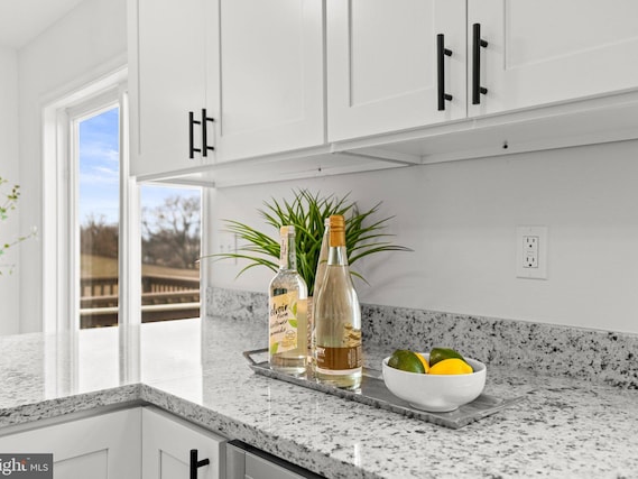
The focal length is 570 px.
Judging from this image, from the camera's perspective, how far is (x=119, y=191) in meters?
2.83

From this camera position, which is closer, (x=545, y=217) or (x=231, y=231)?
(x=545, y=217)

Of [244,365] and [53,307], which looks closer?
[244,365]

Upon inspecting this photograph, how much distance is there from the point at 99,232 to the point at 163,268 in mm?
612

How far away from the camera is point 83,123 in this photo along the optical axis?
11.4 ft

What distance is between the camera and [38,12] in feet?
10.7

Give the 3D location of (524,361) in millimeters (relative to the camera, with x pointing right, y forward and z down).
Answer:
(466, 1282, 278)

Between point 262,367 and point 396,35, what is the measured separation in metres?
0.77

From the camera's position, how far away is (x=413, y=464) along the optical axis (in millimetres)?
776

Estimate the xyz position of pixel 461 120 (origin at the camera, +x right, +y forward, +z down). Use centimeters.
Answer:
(26, 102, -21)

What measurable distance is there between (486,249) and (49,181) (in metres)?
2.98

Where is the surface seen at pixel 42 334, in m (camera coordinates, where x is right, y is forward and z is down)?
(-0.87, 1.81, 0.30)

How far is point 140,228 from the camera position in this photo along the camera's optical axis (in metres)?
2.79

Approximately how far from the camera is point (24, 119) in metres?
3.78

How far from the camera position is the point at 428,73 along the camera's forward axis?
1.07m

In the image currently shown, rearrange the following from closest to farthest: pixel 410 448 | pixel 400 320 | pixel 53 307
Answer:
pixel 410 448 → pixel 400 320 → pixel 53 307

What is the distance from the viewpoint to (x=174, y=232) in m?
2.94

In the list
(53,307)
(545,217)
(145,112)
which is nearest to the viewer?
(545,217)

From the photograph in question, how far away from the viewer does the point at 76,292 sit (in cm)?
346

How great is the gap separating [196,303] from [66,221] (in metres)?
1.25

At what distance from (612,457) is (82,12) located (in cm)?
320

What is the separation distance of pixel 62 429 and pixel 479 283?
98 cm

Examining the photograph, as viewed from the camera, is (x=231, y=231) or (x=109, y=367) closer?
(x=109, y=367)
